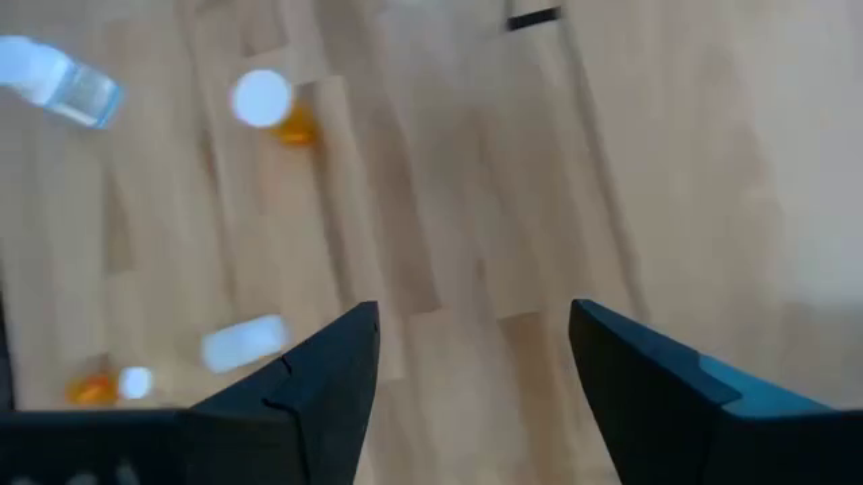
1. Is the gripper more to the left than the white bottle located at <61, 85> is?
no
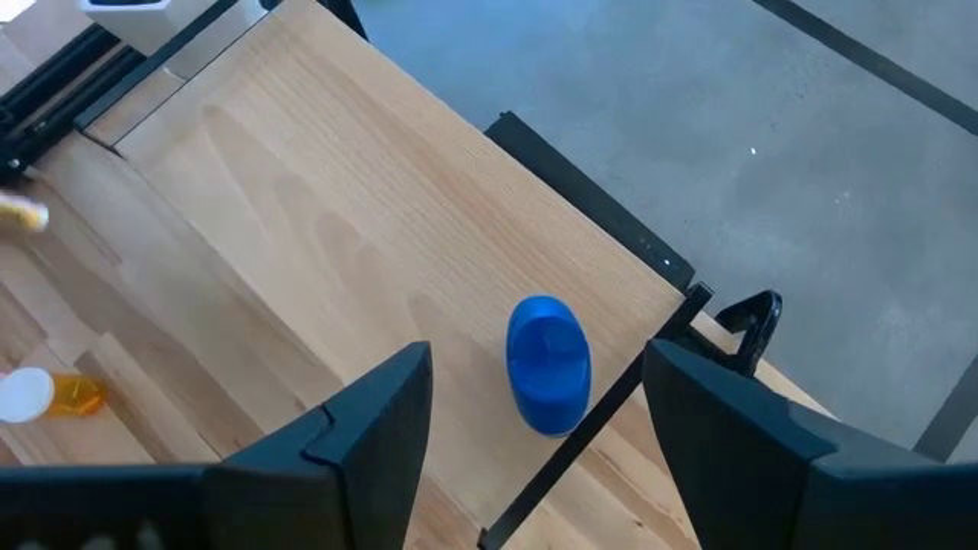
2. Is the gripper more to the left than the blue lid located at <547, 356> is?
yes
